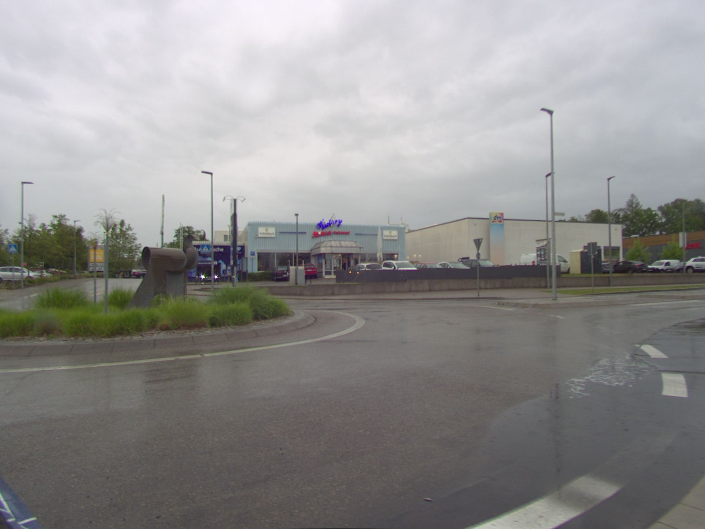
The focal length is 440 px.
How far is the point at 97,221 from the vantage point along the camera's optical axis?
10.6 metres

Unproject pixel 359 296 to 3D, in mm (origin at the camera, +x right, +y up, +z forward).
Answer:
(376, -1782, 25149)

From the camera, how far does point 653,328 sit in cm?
1047

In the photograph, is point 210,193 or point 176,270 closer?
point 176,270

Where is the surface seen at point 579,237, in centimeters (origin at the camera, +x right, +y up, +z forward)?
(2802, 323, 5516)

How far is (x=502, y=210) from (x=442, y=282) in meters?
23.6

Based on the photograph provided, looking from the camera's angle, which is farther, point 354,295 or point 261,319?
point 354,295

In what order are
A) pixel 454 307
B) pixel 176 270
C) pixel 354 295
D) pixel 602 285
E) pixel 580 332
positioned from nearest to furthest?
pixel 580 332 → pixel 176 270 → pixel 454 307 → pixel 354 295 → pixel 602 285

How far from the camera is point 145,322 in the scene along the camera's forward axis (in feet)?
32.8

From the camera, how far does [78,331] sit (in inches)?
369

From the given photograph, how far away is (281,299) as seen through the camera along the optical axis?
523 inches

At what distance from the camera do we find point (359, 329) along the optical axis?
36.6 feet

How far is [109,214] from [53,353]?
3.65m

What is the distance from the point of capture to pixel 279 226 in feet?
157

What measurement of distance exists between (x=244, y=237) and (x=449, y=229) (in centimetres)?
2448

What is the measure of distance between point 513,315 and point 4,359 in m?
12.6

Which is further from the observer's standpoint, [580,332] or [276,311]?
[276,311]

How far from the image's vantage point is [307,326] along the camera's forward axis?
11.5 m

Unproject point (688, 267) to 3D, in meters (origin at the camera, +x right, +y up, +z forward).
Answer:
(27.74, -0.26, 37.09)

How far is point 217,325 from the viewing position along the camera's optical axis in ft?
35.8

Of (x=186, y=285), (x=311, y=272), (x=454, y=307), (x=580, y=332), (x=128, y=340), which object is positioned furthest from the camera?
(x=311, y=272)

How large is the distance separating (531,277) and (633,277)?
347 inches

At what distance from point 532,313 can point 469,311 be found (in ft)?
6.45
